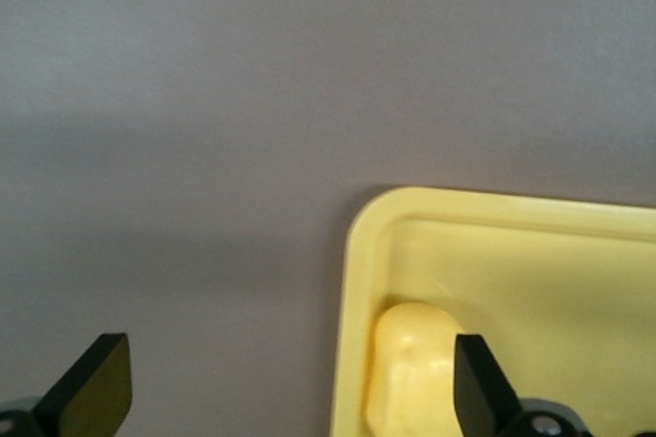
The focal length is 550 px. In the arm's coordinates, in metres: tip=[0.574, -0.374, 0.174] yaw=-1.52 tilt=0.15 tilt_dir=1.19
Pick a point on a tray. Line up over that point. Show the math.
Tray: pixel (628, 315)
Going straight down, the gripper lands at: (346, 262)
Offset right in the picture ≈ 0.164 m
Offset up in the picture ≈ -0.036 m
Picture right, in the arm's axes = (cos(yaw), sin(yaw)) = (cos(-1.52), sin(-1.52)) = (0.051, -0.999)
Picture up, in the arm's axes = (-sin(yaw), cos(yaw)) = (0.999, 0.051)
Move = offset right × picture right + offset up × picture up = 0.164 × (0.051, -0.999) + (-0.036) × (0.999, 0.051) = (-0.028, -0.166) m
Target = tip + move = (0.574, -0.374) + (-0.028, -0.166) = (0.546, -0.540) m
Length of the move = √((-0.028)² + (-0.166)²) = 0.168 m
Lined up before moving (within 0.02 m)? 0.168 ≥ 0.02, so no
